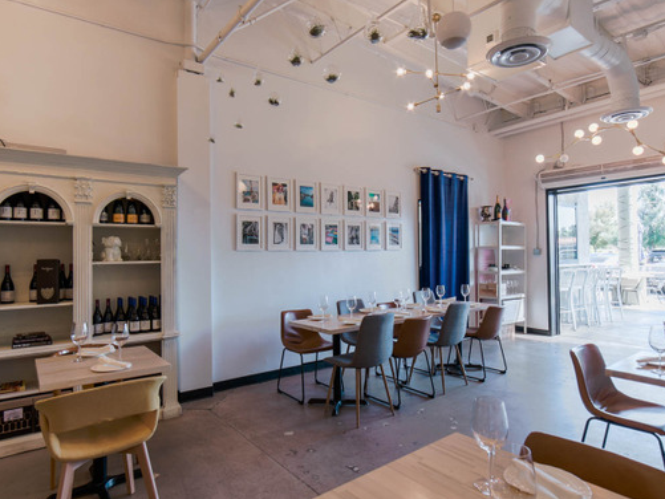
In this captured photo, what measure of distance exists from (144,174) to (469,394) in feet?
13.2

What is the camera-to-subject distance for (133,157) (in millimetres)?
4199

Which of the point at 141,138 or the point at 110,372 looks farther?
the point at 141,138

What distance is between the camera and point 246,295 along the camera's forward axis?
4862 mm

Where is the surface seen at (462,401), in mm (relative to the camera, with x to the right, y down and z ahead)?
(1342, 1568, 4175)

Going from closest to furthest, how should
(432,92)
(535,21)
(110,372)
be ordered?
(110,372), (535,21), (432,92)

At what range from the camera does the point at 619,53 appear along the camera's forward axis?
4633mm

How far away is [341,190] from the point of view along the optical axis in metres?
5.72

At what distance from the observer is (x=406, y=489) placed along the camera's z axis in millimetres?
1230

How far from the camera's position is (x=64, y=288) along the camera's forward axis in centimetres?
368

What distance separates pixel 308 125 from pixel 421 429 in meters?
3.88

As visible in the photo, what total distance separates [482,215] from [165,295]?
594 cm

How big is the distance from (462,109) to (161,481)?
7.23 meters

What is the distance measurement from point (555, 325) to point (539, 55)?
5777mm

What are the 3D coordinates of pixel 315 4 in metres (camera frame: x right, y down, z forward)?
(-0.21, -2.98, 4.95)

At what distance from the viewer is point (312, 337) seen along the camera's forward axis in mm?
4517

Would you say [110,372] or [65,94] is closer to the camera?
[110,372]

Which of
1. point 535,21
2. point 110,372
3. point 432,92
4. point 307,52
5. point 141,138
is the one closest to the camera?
point 110,372

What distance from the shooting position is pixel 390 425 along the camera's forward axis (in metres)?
3.61

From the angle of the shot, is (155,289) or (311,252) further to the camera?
(311,252)

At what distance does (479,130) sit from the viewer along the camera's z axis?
7821mm

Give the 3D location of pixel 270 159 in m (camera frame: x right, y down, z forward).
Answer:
(-0.78, -1.12, 5.07)

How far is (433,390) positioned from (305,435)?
1540 mm
